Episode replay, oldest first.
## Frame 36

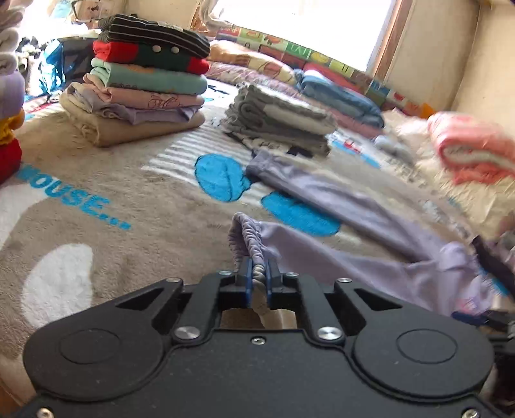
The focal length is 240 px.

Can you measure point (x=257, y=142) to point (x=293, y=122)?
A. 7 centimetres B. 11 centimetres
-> B.
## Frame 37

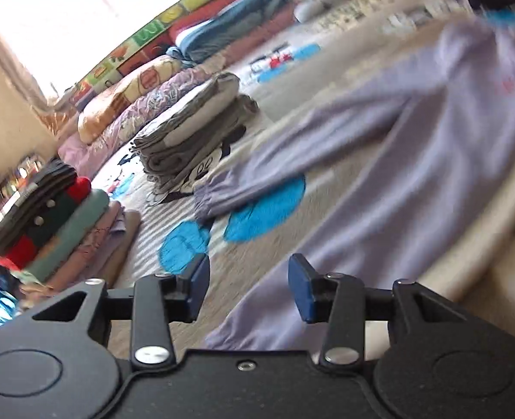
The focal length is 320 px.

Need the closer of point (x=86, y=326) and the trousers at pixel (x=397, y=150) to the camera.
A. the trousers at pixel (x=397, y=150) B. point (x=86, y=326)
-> B.
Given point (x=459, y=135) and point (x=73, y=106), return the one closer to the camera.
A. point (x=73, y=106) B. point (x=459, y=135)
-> B.
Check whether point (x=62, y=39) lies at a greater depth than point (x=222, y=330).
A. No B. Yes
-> B.
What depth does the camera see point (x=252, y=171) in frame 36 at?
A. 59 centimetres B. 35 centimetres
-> B.
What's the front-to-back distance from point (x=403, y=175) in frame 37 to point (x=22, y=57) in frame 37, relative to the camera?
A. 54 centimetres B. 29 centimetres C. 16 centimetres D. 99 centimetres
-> D.
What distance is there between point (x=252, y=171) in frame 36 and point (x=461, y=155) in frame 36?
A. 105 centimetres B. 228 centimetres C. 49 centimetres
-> A.
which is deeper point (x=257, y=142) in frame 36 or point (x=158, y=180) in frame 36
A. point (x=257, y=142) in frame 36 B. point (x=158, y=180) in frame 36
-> A.
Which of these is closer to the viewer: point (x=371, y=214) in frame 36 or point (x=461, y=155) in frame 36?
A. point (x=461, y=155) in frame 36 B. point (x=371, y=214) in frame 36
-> B.
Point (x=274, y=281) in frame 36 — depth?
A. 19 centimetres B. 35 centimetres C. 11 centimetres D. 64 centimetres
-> C.
